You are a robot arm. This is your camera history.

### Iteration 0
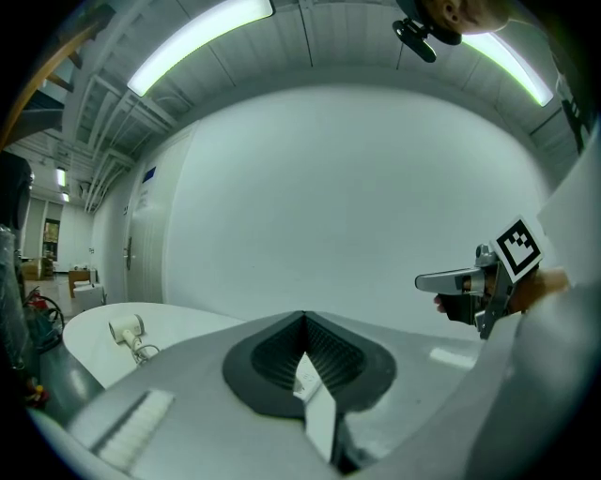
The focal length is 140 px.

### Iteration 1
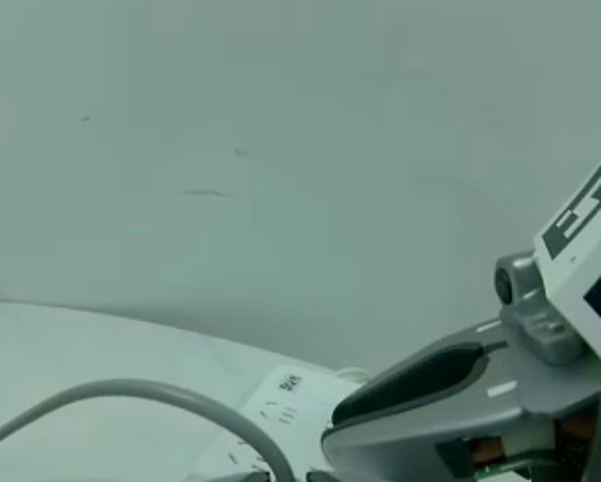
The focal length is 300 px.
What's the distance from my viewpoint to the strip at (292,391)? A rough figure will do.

About 0.20 m.

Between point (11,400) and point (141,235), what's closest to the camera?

Point (11,400).

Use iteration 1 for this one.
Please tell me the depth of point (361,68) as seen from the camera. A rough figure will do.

About 0.35 m.

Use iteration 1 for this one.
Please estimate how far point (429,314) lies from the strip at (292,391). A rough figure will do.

About 0.26 m.

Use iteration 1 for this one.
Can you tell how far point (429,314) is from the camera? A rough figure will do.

About 0.39 m.

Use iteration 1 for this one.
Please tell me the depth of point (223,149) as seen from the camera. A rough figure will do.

About 0.34 m.

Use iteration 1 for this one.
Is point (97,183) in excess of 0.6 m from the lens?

No.

